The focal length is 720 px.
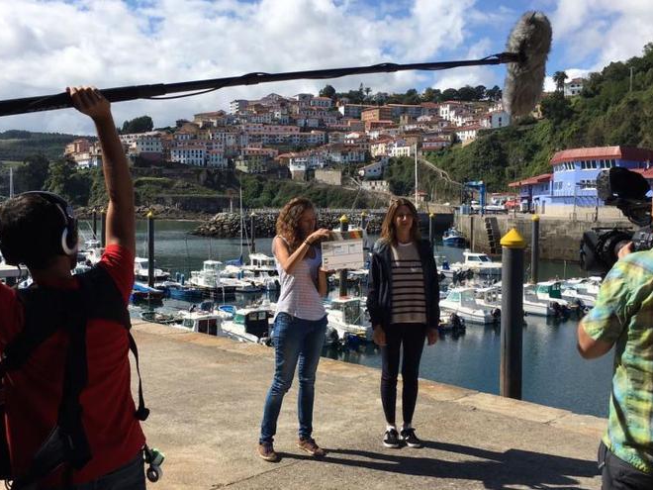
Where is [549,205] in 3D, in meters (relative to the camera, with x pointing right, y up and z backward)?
(19.13, 3.40, -63.12)

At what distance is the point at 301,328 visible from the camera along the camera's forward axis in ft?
14.3

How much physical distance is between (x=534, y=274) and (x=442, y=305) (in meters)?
6.28

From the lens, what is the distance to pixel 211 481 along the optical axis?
12.8 ft

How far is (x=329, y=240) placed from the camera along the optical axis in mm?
4629

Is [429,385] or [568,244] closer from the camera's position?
[429,385]

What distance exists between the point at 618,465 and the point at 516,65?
64.1 inches

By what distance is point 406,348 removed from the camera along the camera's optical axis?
4.68 metres

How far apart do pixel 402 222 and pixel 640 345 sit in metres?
2.46

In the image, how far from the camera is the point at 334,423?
4.93 m

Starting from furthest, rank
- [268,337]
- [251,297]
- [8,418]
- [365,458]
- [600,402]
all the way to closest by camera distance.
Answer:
[251,297]
[268,337]
[600,402]
[365,458]
[8,418]

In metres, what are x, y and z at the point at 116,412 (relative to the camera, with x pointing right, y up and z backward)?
(-0.59, -0.47, -2.00)

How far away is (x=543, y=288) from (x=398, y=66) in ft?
107

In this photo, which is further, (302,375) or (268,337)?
(268,337)

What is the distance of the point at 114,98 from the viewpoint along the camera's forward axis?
2.16 metres

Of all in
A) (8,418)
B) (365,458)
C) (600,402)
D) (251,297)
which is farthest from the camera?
(251,297)

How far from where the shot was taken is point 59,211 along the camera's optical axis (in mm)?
1917

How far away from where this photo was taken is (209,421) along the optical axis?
4908 mm

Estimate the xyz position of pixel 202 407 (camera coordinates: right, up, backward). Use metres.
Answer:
(-0.90, -1.18, -5.20)

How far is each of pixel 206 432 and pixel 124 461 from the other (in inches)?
109

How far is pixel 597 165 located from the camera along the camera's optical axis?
59321 mm

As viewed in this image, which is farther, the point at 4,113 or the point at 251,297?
the point at 251,297

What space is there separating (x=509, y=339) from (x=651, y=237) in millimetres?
3894
